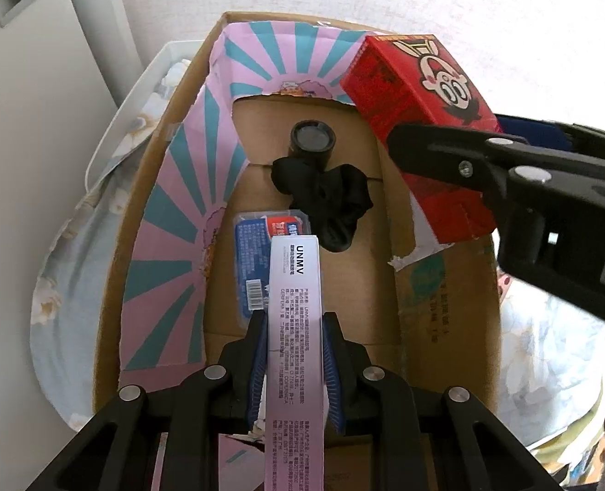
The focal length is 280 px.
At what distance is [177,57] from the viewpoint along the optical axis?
238mm

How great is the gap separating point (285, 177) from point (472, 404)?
0.682 ft

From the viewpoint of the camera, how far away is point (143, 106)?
0.25m

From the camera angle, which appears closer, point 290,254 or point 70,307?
point 290,254

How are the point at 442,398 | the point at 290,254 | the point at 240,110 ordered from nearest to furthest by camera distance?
the point at 442,398 → the point at 290,254 → the point at 240,110

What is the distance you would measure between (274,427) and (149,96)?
333mm

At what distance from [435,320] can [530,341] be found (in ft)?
0.57

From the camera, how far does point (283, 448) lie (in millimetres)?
89

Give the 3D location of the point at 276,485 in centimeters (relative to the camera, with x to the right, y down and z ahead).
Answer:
(-1.0, 9.3, 8.1)

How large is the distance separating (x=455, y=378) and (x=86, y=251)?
31.4 cm

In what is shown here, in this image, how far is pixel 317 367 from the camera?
105 millimetres

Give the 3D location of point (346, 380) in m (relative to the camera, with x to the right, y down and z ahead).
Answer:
(0.013, 0.039, 0.076)

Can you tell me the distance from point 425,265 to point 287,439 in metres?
0.15

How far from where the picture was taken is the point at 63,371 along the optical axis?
0.542ft

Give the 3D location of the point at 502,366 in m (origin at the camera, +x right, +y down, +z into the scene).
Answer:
(0.202, 0.117, 0.213)

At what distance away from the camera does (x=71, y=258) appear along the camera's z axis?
0.667 feet

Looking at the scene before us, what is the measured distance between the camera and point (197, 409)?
0.06 m

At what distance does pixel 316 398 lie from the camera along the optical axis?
0.10 m

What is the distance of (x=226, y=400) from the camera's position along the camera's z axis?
68mm

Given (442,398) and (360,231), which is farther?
(360,231)

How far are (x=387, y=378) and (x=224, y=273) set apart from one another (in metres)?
0.17

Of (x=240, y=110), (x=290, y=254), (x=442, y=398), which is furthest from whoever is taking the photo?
(x=240, y=110)

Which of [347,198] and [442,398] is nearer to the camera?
[442,398]
